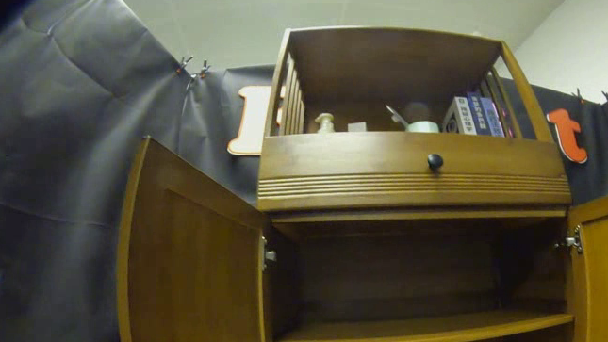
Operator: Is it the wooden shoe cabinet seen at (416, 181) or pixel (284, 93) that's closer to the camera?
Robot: Pretty sure it's the wooden shoe cabinet seen at (416, 181).
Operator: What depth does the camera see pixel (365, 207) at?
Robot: It's roughly 439 mm from the lens.
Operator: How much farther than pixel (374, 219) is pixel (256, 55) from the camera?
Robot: Pixel (256, 55) is 807 mm farther back.
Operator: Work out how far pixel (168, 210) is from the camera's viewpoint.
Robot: Around 251 mm.
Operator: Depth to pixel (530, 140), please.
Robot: Close to 455 mm.
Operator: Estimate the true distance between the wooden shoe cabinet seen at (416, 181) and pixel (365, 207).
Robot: That's roughly 93 mm.
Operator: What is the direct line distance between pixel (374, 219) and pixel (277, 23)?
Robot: My estimate is 1529 mm.
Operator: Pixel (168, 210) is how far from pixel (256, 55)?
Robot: roughly 1169 mm
